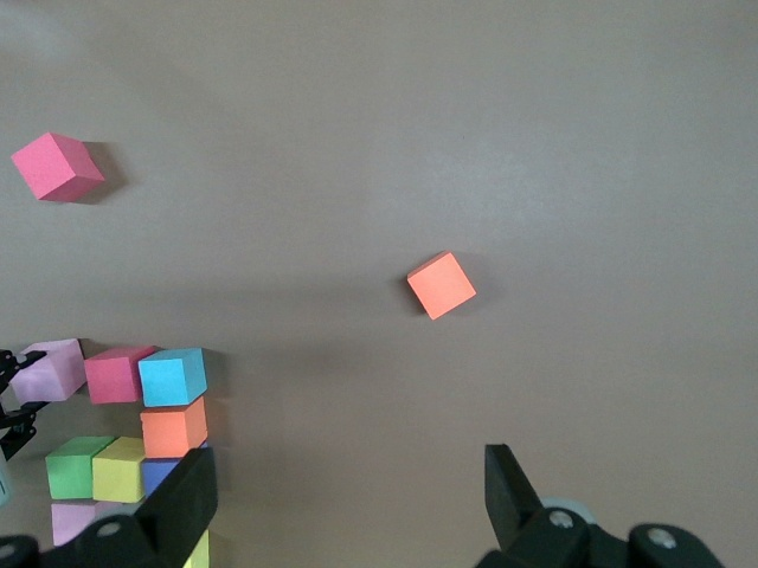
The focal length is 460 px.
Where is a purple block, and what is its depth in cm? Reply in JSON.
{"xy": [56, 375], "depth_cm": 56.4}
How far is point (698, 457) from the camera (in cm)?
62.1
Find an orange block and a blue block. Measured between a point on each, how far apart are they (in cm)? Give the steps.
Orange block: pixel (441, 284), depth ≈ 55.0 cm
Blue block: pixel (172, 373), depth ≈ 57.9 cm
Gap in the image plane ≈ 35.5 cm
Depth gap = 57.9 - 55.0 = 2.9 cm
Distance = √(gap in the image plane² + depth gap²) = √(35.5² + 2.9²) = 35.6 cm
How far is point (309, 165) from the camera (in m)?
0.60
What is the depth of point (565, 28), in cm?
56.4
